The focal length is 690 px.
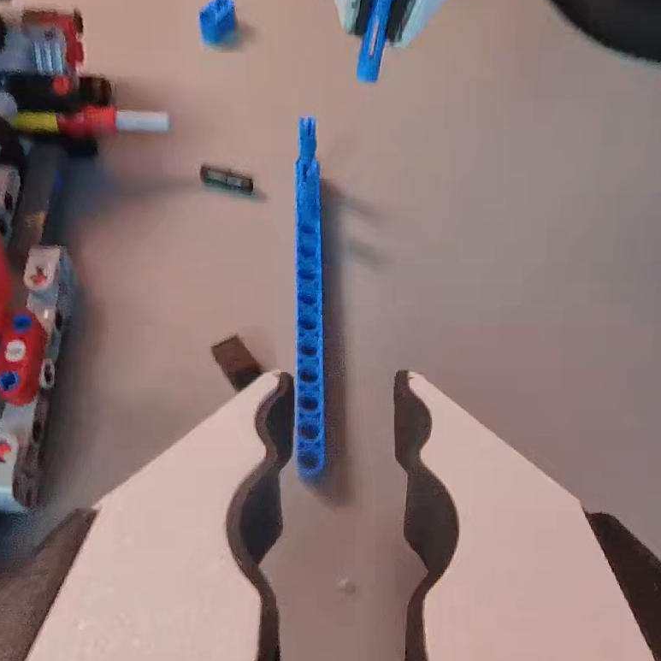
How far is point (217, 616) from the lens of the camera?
0.075 metres

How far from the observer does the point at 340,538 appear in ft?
0.545

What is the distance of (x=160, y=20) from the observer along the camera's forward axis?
263 mm

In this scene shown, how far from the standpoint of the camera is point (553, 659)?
6.9 cm

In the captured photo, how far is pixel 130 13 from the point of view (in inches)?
10.42

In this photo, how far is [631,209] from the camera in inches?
8.86

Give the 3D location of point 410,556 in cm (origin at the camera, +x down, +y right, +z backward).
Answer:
(5.7, 2.0, -16.4)

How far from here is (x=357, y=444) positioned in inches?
7.08

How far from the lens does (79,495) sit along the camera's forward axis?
17.0 centimetres

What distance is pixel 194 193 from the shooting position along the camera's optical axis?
0.223m
